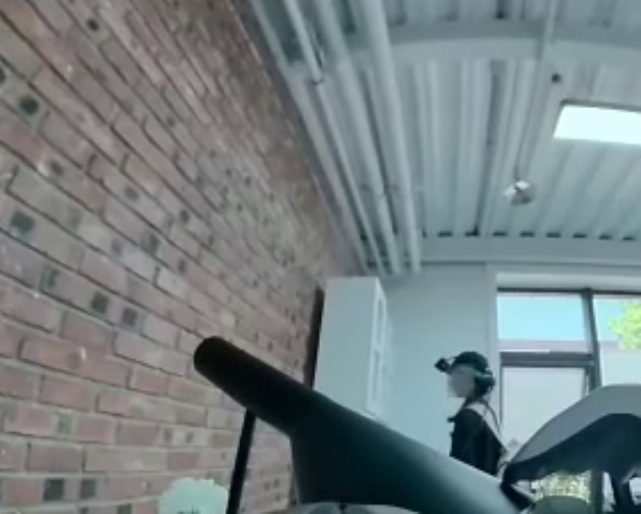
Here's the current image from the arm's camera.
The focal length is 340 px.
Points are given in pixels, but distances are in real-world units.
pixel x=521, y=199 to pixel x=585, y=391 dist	1.86 meters
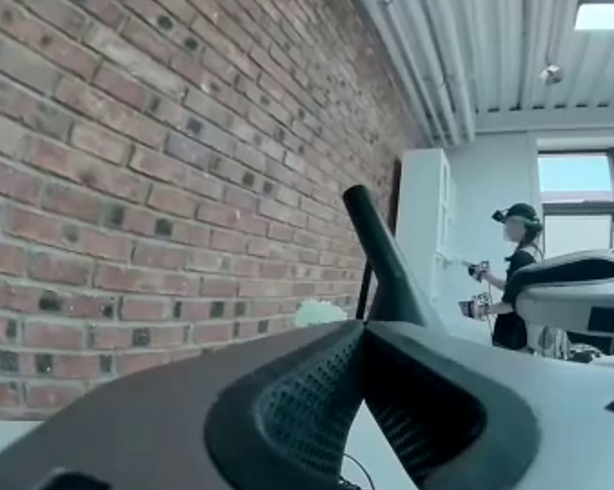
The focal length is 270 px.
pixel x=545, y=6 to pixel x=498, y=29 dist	0.39 meters
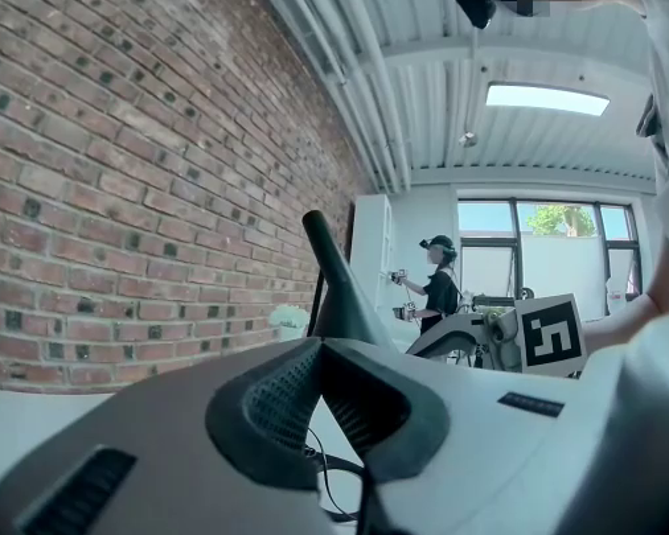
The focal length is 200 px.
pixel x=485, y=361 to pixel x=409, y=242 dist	2.59 meters
